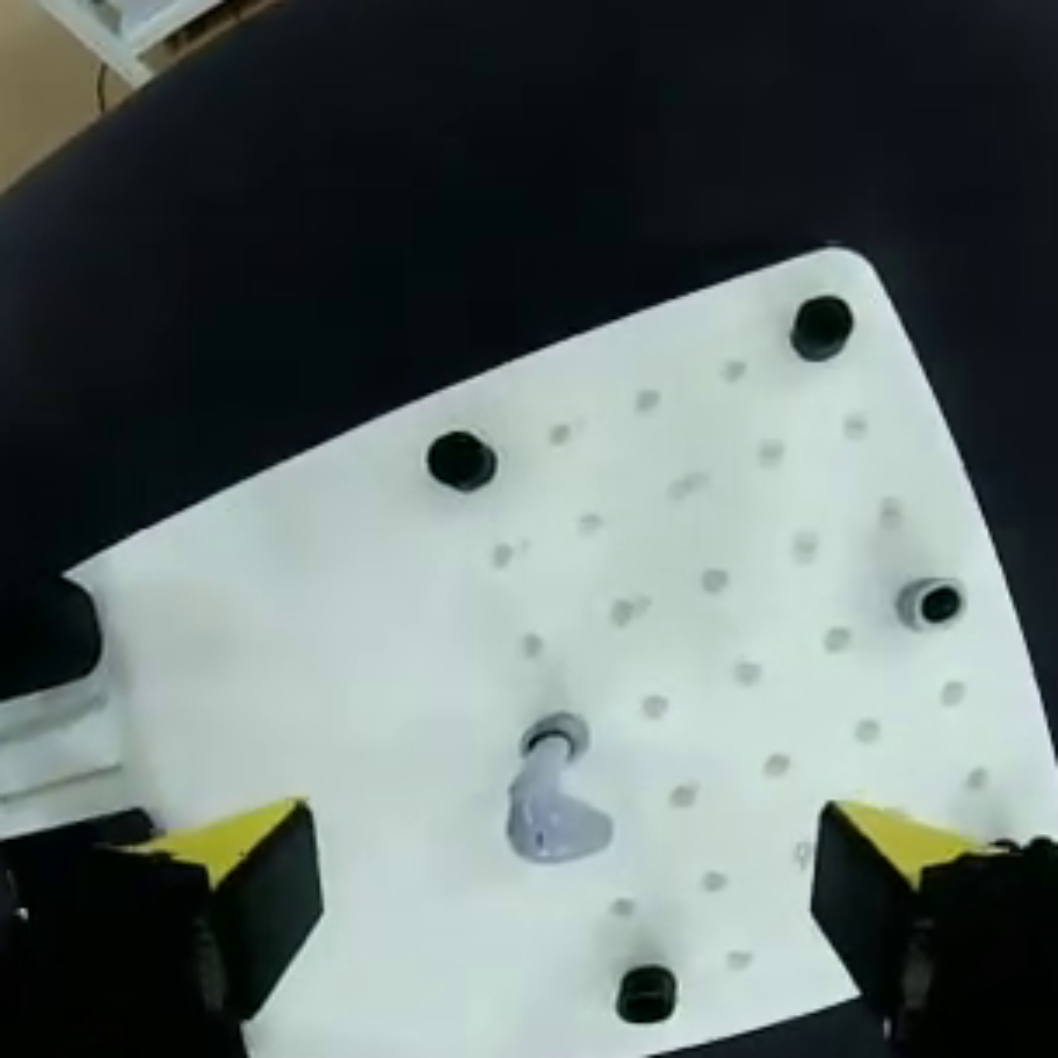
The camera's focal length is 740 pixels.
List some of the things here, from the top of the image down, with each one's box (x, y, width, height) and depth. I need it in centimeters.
black cylindrical knob: [790, 296, 66, 66], 13.8 cm
black cylindrical knob: [428, 432, 70, 62], 14.6 cm
gray plastic hook: [508, 713, 105, 150], 11.7 cm
black cylindrical knob: [616, 964, 59, 59], 13.2 cm

